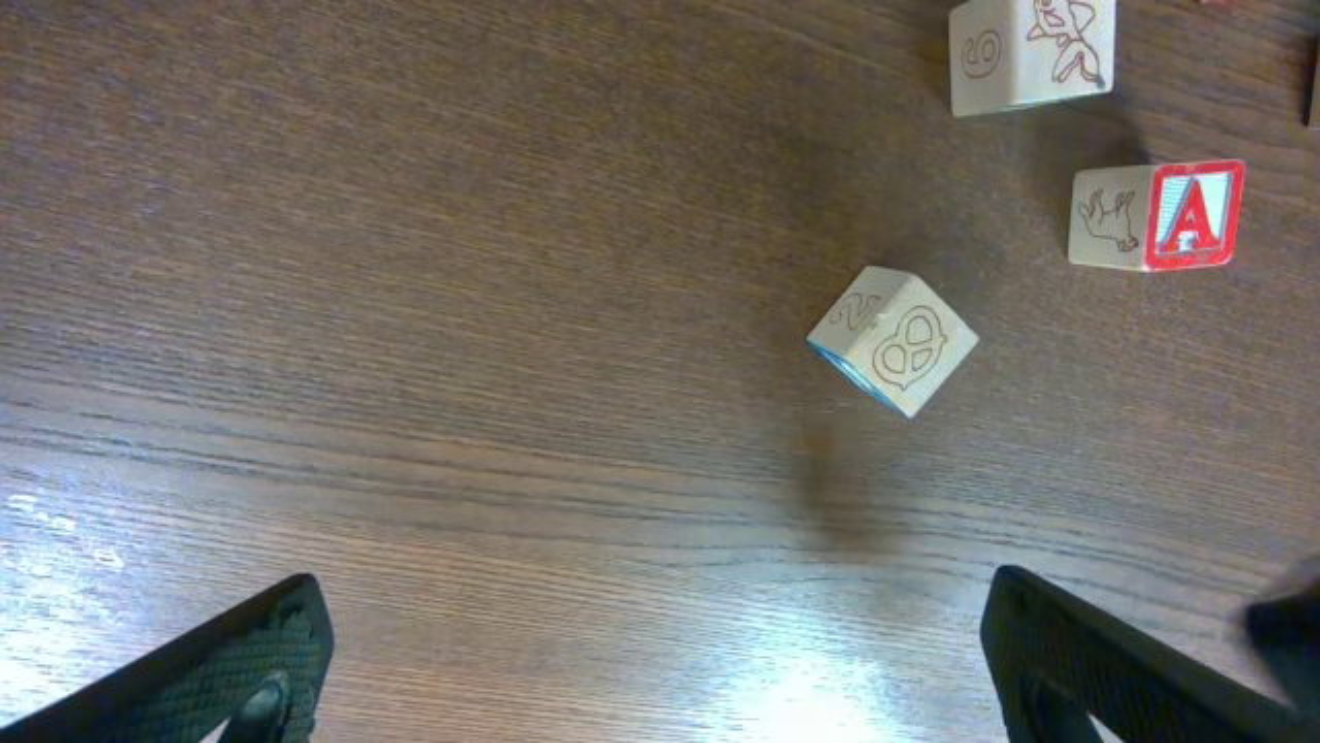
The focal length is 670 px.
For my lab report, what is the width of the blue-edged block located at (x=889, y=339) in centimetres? 4 centimetres
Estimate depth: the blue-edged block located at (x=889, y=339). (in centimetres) 19 centimetres
